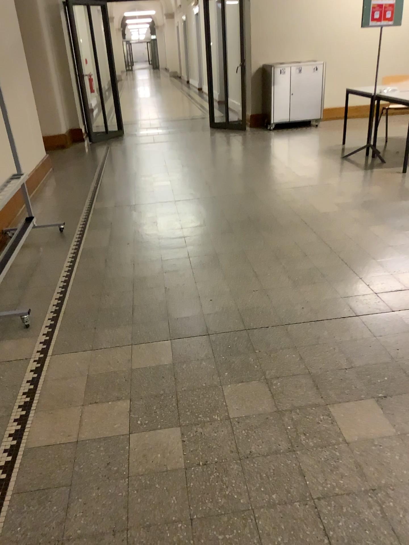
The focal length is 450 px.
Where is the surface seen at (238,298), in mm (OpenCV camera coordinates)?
(206, 186, 2674)

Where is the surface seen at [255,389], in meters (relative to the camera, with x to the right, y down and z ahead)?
(0.22, 0.53, 1.96)

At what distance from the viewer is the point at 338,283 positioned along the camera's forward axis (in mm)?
2742

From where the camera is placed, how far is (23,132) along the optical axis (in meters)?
3.76

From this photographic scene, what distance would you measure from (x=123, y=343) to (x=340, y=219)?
2.19m

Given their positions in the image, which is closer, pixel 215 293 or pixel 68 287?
pixel 215 293

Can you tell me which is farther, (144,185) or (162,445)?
(144,185)

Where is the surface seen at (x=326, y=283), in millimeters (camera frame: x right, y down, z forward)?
(742, 101, 2750)

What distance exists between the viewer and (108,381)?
2072mm

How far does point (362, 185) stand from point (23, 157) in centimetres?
315

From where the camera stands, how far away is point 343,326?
7.68ft

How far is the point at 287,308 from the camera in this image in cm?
252

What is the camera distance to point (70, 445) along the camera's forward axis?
1.73 m

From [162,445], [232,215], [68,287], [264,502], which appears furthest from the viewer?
[232,215]

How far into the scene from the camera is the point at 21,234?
11.3 ft

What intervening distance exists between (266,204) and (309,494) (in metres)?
2.98

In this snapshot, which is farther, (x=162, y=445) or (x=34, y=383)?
(x=34, y=383)

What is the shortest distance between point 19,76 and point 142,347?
2799 mm

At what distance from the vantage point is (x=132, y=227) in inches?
151

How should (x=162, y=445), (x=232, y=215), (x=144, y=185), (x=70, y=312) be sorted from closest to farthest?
1. (x=162, y=445)
2. (x=70, y=312)
3. (x=232, y=215)
4. (x=144, y=185)

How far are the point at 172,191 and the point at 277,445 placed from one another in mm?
3364

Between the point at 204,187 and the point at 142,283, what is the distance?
2.07m

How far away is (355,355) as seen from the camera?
6.92 ft
